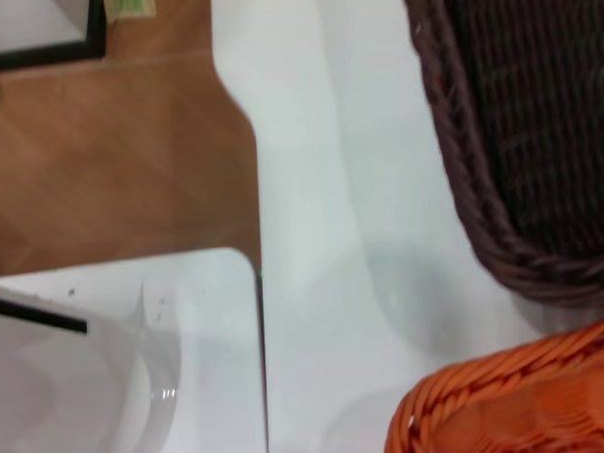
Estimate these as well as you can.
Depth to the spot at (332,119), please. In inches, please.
13.7 inches

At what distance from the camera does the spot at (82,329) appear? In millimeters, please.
735 millimeters

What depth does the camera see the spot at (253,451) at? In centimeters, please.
77.3 centimeters

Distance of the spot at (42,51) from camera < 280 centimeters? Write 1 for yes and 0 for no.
1

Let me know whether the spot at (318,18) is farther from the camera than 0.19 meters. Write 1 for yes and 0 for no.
1

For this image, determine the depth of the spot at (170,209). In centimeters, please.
121.5 centimeters

